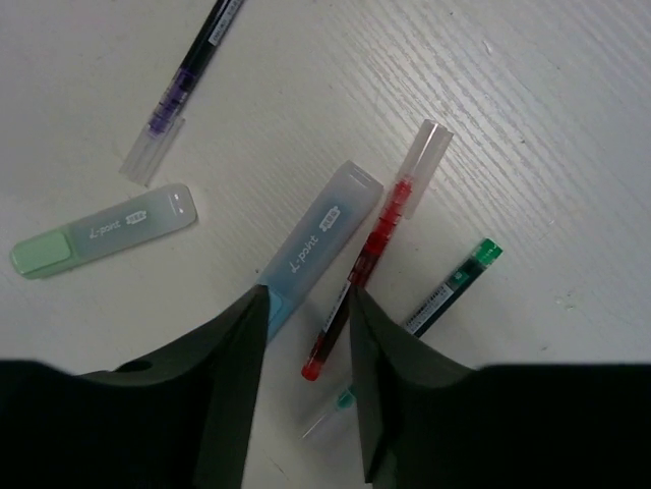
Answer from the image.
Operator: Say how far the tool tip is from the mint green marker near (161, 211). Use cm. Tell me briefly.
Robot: 10.9 centimetres from the fingertips.
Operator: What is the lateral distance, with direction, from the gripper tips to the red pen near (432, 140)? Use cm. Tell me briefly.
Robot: Best guess: 5.4 centimetres to the right.
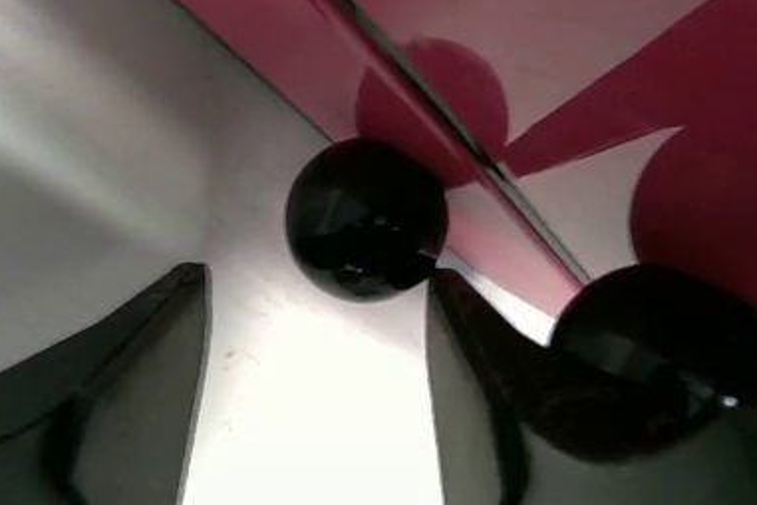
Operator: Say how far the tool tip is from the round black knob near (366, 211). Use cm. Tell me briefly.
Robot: 2.1 centimetres from the fingertips.
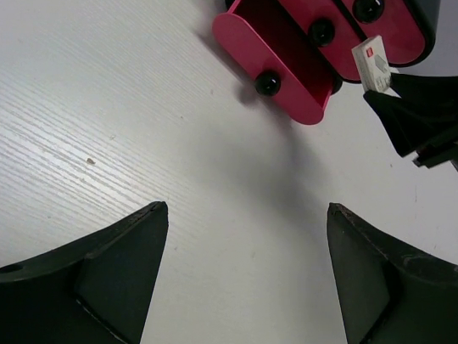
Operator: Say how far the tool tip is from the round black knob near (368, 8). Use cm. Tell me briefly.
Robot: 27.1 centimetres from the fingertips.
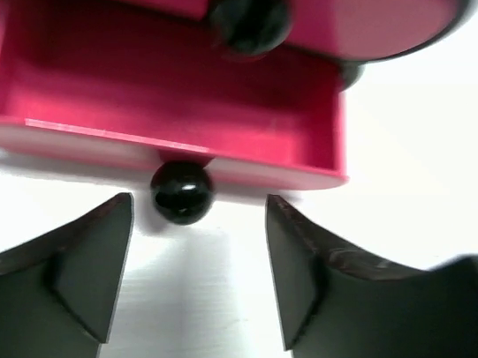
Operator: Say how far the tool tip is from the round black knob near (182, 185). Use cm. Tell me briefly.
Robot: 1.0 centimetres from the fingertips.
